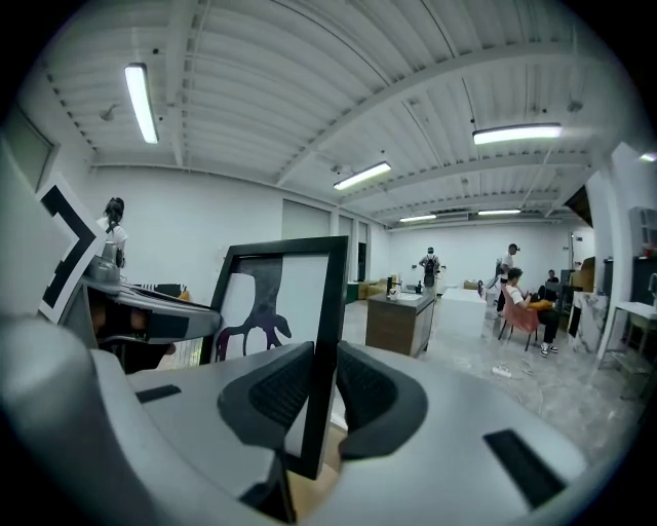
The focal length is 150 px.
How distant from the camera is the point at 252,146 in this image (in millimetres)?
1848

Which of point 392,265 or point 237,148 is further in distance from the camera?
point 392,265

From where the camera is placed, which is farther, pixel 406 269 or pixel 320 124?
pixel 406 269

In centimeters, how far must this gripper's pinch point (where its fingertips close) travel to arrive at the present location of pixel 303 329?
1.5

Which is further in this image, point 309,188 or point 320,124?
point 309,188

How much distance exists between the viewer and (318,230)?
155.79 inches

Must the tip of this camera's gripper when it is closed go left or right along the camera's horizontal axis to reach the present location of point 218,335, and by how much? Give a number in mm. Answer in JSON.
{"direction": "left", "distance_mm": 103}

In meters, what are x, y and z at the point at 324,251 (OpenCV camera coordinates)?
(-0.003, -0.014, 0.129)

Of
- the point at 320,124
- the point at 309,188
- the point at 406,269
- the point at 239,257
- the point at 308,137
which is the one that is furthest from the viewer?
the point at 406,269

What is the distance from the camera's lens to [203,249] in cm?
225.0

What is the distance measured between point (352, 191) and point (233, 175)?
2.618m

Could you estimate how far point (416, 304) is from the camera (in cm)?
112.1

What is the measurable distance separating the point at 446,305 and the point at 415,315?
5.322 ft

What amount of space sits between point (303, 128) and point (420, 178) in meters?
2.213

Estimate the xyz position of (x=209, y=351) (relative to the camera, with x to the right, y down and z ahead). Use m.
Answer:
(-0.121, 0.086, 0.125)

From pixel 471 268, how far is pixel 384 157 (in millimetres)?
4044

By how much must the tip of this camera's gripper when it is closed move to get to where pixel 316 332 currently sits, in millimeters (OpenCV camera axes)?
(-1, -5, 4)

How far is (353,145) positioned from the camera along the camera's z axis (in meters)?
1.930

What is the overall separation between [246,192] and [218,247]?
1.193 meters

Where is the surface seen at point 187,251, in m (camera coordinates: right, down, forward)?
(-2.369, -0.291, 2.077)

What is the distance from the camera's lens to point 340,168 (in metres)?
2.145

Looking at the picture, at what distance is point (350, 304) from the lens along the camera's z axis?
3.817 metres

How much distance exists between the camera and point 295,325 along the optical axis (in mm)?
116

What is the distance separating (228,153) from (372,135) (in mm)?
2214

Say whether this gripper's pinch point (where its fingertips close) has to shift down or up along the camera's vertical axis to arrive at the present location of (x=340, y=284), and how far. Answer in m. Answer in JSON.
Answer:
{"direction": "up", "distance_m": 0.041}

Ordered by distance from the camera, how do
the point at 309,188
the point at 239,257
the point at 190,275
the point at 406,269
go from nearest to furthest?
1. the point at 239,257
2. the point at 190,275
3. the point at 309,188
4. the point at 406,269

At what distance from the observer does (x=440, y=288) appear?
4280 millimetres
